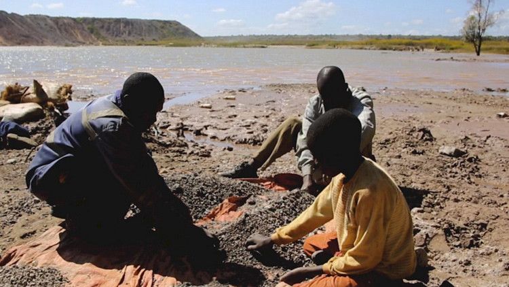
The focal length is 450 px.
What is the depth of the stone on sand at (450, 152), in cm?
596.1
